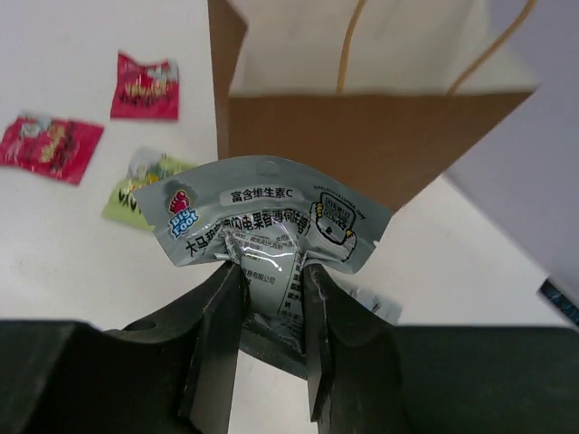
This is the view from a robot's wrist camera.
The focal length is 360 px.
As the crow flies, the spot at pixel (450, 338) to the silver packet at (271, 212) is 10.5 cm.
From the viewpoint of this photo, the silver packet at (271, 212) is 13.5 cm away.
The spot at pixel (291, 51) has a depth from the camera of 25.5 cm.
Of the two, the spot at pixel (326, 259) and the spot at pixel (529, 296), the one nearest the camera is the spot at pixel (326, 259).
The estimated distance from the spot at pixel (229, 42) to the spot at pixel (326, 259) is 17.9 cm.
